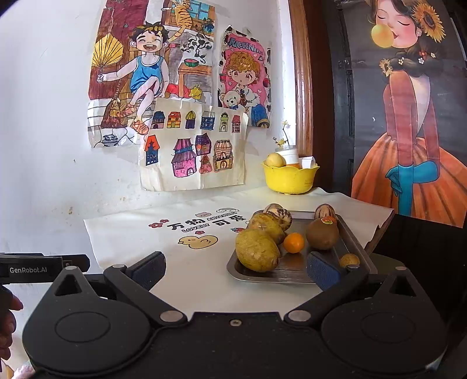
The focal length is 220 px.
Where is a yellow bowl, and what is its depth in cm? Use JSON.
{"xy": [287, 179], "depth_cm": 70.1}
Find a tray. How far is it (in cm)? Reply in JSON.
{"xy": [291, 270], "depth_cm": 29.2}
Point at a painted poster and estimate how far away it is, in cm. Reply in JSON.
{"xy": [244, 87], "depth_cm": 70.4}
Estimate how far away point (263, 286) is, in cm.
25.9
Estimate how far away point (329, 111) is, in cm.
86.0
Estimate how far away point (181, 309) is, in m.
0.215
